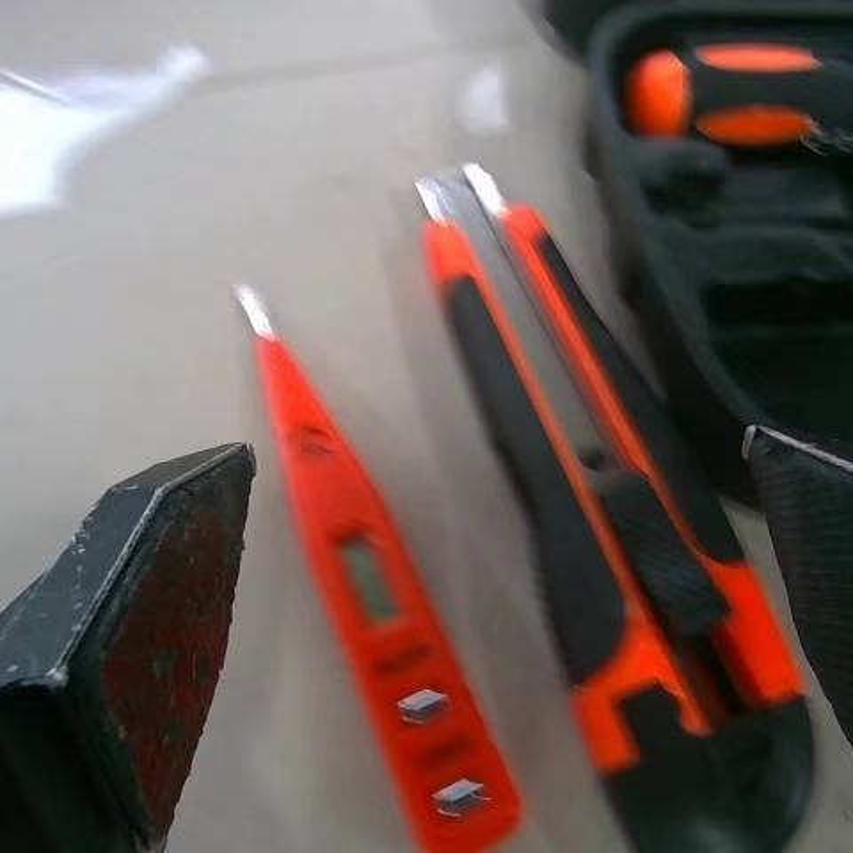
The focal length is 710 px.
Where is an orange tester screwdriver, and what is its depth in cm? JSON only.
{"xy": [450, 773], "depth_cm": 11.0}
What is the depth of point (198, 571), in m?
0.08
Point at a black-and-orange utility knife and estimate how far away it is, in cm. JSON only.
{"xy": [686, 685], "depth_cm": 10.9}
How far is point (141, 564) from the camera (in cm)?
6.5
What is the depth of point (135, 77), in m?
0.20
